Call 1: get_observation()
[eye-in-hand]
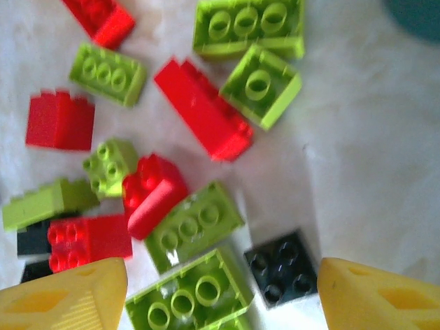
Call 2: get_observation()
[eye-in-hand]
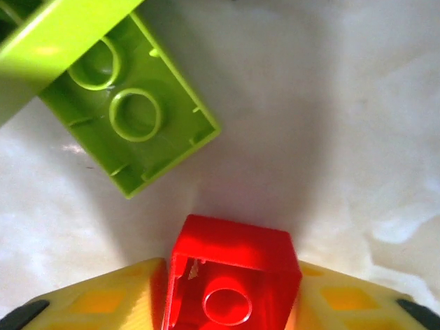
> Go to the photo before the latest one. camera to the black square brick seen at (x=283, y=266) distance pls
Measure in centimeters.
That's 13.8 centimetres.
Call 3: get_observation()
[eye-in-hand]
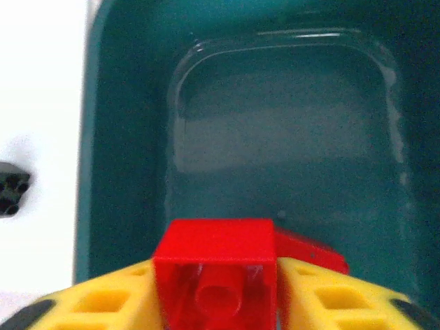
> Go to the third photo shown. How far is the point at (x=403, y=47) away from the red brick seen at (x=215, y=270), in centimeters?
approx 14.9 centimetres
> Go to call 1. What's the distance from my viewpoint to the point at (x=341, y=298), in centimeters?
The camera is 7.7 centimetres from the point at (x=341, y=298).
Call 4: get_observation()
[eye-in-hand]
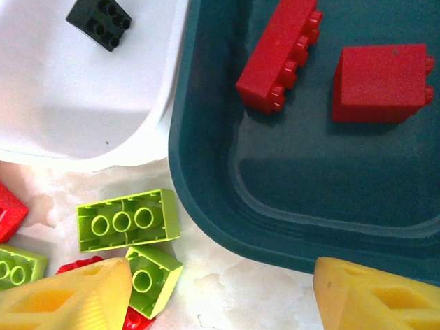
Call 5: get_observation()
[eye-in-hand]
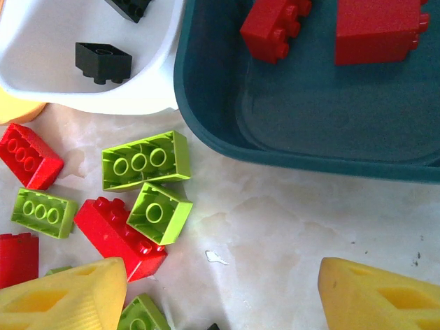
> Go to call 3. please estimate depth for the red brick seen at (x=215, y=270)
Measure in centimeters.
Depth: 7.7 centimetres.
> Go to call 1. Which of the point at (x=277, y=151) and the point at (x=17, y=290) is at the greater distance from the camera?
The point at (x=277, y=151), I'd say.
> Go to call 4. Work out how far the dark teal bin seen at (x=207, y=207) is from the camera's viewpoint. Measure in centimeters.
It's about 12.4 centimetres away.
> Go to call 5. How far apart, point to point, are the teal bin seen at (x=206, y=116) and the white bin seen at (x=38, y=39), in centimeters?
Best guess: 18.5 centimetres.
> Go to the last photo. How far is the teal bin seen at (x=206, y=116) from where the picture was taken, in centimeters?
It's roughly 15.0 centimetres from the lens.
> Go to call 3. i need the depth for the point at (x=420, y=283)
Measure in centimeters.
About 13.9 centimetres from the camera.
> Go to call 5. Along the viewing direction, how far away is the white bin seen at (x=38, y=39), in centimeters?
Looks like 23.2 centimetres.
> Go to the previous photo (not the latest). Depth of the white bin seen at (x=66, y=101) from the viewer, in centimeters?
Depth: 22.1 centimetres.
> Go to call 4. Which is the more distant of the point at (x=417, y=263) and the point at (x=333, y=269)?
The point at (x=417, y=263) sits farther back.
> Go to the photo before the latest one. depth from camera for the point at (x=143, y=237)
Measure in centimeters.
Maybe 17.5 centimetres.
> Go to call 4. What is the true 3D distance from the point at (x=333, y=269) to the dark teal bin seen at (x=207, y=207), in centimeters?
I get 6.0 centimetres.
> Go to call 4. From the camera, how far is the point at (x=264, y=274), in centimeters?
Roughly 16.9 centimetres from the viewpoint.
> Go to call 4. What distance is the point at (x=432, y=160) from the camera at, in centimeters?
15.2 centimetres, roughly.
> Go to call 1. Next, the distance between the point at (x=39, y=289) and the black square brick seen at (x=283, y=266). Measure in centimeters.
It's about 10.6 centimetres.
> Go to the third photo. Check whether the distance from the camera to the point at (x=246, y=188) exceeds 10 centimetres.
Yes
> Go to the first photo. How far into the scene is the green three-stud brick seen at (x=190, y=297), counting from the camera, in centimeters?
Roughly 13.9 centimetres.
